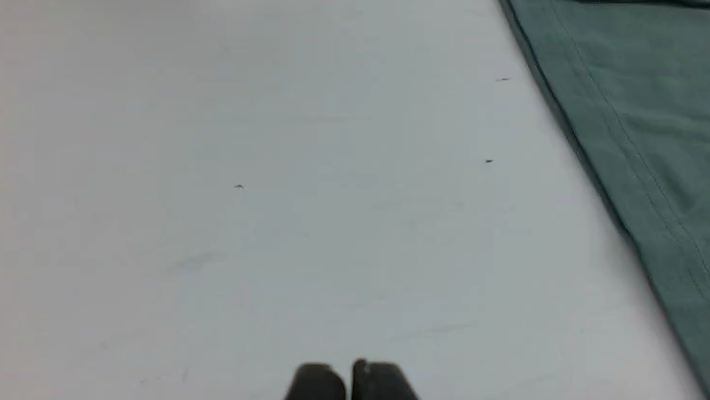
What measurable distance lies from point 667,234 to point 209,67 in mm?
247

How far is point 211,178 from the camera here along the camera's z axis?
37.8 cm

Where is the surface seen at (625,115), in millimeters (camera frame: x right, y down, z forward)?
(122, -38, 394)

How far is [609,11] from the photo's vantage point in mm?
472

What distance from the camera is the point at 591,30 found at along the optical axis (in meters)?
0.458

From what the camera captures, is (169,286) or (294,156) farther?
(294,156)

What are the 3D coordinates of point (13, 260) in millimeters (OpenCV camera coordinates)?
(-137, 24, 344)

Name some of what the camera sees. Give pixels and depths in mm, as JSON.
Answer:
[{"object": "hem", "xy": [604, 139], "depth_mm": 381}]

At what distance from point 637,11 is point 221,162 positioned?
0.793 ft

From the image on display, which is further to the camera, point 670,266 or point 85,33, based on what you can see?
point 85,33

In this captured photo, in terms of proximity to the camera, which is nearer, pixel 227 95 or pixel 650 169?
pixel 650 169

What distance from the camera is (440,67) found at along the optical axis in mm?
440

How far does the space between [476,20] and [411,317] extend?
22.4cm

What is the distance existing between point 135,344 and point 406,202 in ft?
0.402

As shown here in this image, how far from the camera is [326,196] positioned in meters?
0.363

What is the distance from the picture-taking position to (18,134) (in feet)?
1.367

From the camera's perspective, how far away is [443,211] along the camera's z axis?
351mm

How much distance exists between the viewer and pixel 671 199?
0.345m
